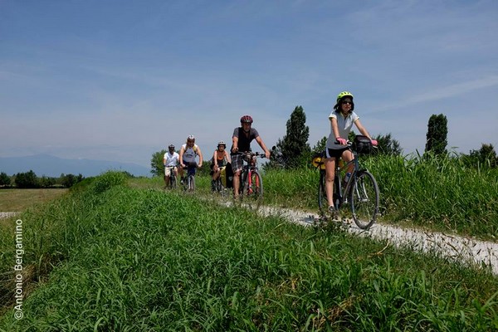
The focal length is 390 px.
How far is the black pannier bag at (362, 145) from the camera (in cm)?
570.7
